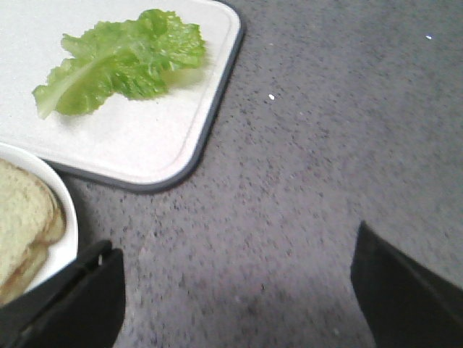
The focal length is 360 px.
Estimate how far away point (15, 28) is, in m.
0.358
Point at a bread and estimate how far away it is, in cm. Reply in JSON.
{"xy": [32, 224], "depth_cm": 23.0}
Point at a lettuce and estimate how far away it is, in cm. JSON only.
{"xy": [119, 57], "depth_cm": 31.9}
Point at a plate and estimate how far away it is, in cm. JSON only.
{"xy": [63, 251], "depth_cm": 23.5}
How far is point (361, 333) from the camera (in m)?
0.233
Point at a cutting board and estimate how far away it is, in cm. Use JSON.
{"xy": [134, 144], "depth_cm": 29.2}
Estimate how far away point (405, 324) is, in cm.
8.5
